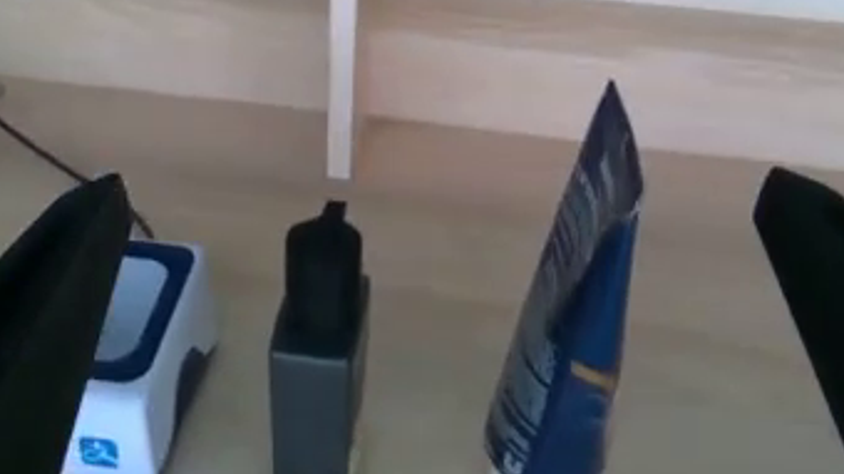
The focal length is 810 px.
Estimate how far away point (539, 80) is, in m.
0.582
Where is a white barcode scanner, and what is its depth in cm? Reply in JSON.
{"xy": [135, 368], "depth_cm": 35.9}
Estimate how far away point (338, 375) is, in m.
0.314
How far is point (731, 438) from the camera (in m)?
0.374
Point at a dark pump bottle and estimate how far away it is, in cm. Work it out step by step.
Position in the image: (318, 393)
Edge pixels: (269, 352), (363, 359)
Size in pixels = √((363 - 269)² + (359 - 352)²) = 94 px
Physical size ≈ 3.6 cm
Depth = focal length × physical size / size in pixels = 810 × 3.6 / 94 = 31.0 cm
